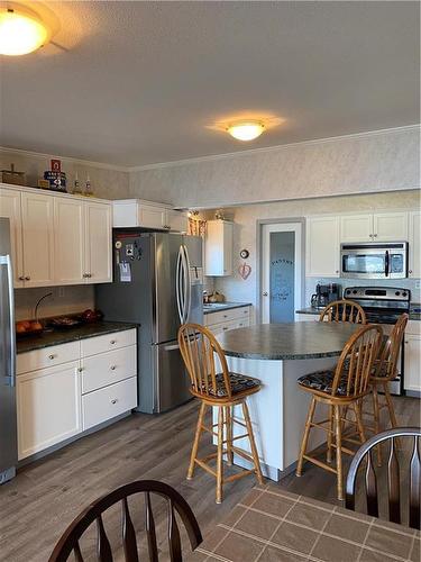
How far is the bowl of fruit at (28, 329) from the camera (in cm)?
350.0
